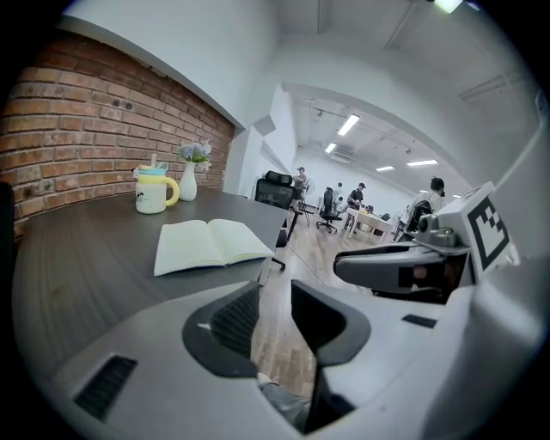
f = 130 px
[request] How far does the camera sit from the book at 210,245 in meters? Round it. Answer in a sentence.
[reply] The camera is 0.3 m from the book at 210,245.
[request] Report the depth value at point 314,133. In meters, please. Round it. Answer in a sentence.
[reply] I'd estimate 4.4 m.
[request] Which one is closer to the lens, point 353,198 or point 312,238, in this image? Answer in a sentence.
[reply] Point 312,238 is nearer.
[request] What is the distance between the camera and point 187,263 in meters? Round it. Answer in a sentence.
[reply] It's about 0.2 m away.
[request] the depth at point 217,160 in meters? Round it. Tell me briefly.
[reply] Roughly 1.2 m.
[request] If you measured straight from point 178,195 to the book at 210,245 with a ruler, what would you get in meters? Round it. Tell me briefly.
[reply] 0.3 m or so.
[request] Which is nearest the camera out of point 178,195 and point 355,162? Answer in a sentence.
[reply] It looks like point 178,195 is nearer.
